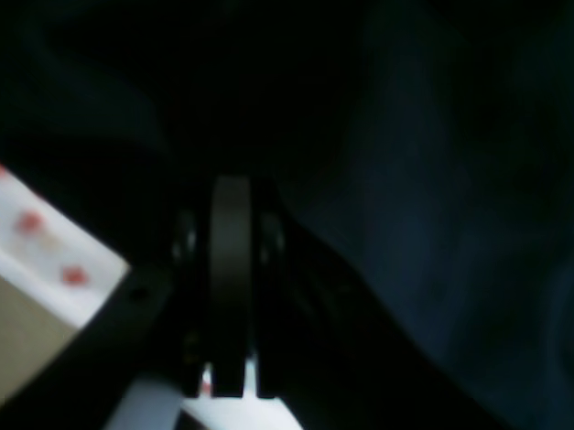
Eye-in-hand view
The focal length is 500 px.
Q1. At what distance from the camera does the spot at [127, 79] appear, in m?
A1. 0.167 metres

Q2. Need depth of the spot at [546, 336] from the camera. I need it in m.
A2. 0.158 metres

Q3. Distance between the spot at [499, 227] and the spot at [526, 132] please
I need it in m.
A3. 0.028 metres

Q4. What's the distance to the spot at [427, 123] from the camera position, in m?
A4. 0.154 metres

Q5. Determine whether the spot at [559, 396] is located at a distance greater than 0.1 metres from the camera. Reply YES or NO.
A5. YES

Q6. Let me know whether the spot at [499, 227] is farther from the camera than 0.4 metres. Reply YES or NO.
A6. NO

